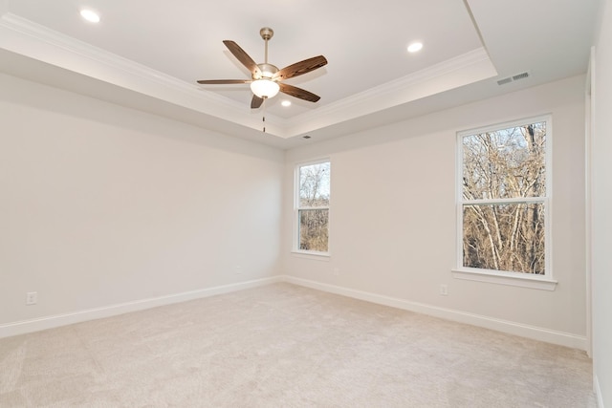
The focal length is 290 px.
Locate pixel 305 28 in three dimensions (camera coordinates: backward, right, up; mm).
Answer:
(-2779, -5, 1671)

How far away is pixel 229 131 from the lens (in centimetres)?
488

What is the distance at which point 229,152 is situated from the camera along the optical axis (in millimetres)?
5090

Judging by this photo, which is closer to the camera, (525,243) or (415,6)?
(415,6)

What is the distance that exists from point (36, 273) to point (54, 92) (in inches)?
80.9

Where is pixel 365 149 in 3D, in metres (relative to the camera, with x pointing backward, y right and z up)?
(-4.70, 0.96, 0.88)

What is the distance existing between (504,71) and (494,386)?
283cm

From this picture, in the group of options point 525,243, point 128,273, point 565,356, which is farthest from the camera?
point 128,273

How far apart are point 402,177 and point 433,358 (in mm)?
2407

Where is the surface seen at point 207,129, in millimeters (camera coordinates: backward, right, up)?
(-4781, -1601, 1218)

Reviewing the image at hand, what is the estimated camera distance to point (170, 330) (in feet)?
10.5

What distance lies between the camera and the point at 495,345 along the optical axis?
9.43ft

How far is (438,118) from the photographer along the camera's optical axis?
3.90m

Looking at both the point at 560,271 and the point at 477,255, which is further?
the point at 477,255

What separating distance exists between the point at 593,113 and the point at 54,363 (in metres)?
4.72

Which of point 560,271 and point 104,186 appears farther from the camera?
point 104,186

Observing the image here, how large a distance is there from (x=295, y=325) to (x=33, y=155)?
3473 mm

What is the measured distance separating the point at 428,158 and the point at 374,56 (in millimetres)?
1538

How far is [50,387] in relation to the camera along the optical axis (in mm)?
2096

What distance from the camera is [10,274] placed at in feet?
10.0

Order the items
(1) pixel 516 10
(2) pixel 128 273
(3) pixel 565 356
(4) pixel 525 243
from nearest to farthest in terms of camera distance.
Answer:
(1) pixel 516 10
(3) pixel 565 356
(4) pixel 525 243
(2) pixel 128 273

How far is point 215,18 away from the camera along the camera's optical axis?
266 centimetres

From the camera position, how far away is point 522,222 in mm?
3264
